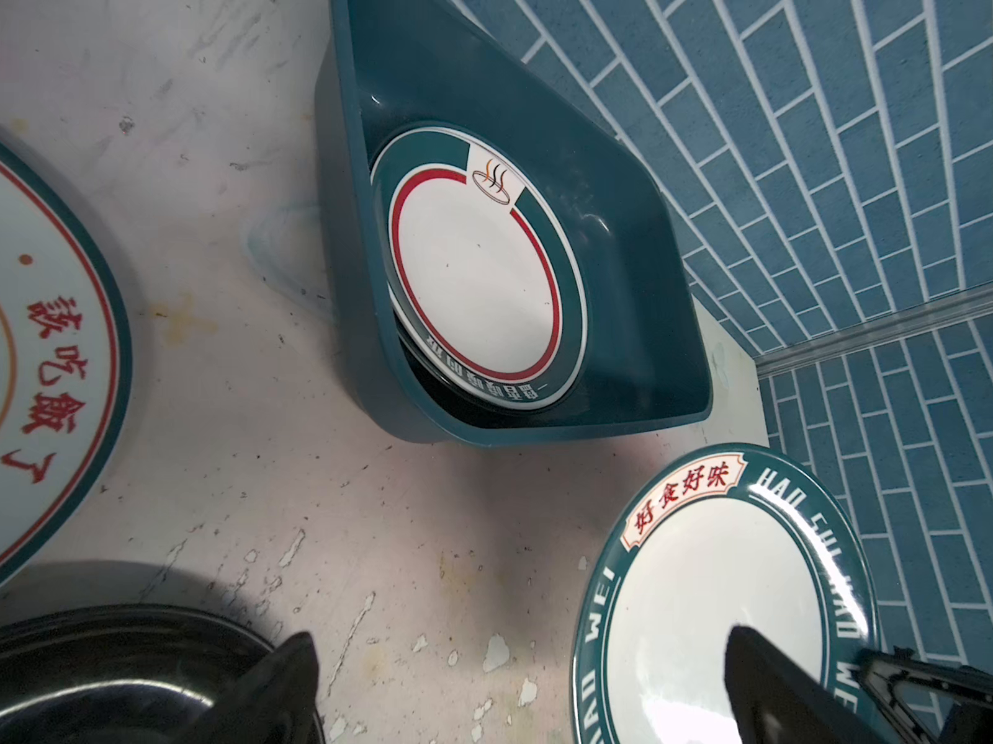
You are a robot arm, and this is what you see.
Check: the top plate seen at (483, 277) lies to the left of the end effector?
[A] Yes [B] No
-> A
From the fingertips, how far forward (along the gripper axis) is the top plate seen at (483, 277)?
[A] 6.1 centimeters [B] 24.6 centimeters [C] 12.3 centimeters
-> B
In the wrist image, what vertical offset does the top plate seen at (483, 277) have from the end effector's pointing axis?
[A] up: 3.1 centimeters [B] down: 3.1 centimeters
-> A
